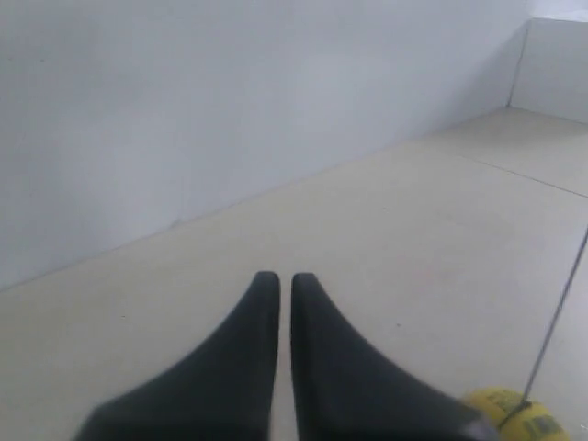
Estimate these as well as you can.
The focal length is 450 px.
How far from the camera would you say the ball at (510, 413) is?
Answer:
32.7 cm
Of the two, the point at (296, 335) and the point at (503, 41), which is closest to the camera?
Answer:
The point at (296, 335)
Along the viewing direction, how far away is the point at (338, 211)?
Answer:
71.3 cm
